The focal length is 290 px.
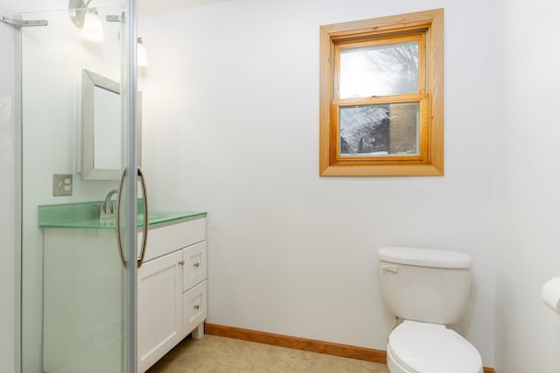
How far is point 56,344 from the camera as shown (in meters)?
1.21

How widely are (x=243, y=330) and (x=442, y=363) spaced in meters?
1.29

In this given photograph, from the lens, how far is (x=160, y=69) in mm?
2195

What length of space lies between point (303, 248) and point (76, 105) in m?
1.46

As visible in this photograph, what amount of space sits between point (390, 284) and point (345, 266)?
1.06 feet

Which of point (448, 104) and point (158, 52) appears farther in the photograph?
point (158, 52)

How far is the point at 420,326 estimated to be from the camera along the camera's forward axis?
1.51 meters

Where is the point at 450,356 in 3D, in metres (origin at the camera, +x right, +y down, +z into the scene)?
(0.70, 0.70, 1.25)

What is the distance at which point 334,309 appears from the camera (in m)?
1.92

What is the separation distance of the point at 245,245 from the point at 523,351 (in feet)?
5.06

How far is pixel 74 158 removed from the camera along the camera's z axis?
3.97ft

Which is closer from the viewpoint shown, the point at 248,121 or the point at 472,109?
the point at 472,109

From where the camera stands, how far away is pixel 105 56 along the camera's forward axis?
1.19m

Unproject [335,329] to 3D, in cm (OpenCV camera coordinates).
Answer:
(35, 91, 192)

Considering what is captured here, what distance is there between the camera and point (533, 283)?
4.17 ft

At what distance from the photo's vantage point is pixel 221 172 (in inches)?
82.9

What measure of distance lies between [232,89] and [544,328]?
204cm

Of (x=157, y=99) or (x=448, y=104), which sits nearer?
(x=448, y=104)

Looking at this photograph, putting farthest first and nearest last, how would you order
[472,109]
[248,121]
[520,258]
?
[248,121] → [472,109] → [520,258]

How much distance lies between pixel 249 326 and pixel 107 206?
4.44ft

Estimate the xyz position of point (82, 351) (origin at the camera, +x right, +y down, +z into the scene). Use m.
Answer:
(-0.83, 0.69, 1.24)

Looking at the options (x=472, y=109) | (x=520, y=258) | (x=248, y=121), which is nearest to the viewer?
(x=520, y=258)

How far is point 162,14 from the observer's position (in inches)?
86.2
